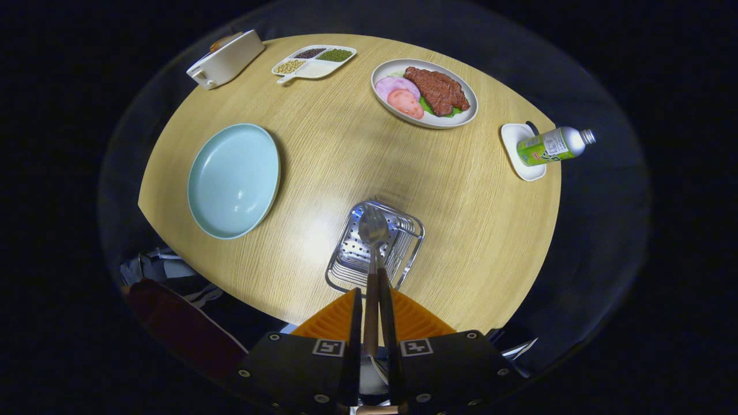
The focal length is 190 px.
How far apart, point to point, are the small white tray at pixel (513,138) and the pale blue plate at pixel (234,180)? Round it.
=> Looks like 0.54 meters.
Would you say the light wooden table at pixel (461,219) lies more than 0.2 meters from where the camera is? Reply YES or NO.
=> YES
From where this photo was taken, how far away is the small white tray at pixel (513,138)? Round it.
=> The small white tray at pixel (513,138) sits about 0.29 meters away.
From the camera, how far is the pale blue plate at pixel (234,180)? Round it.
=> Approximately 0.25 meters.
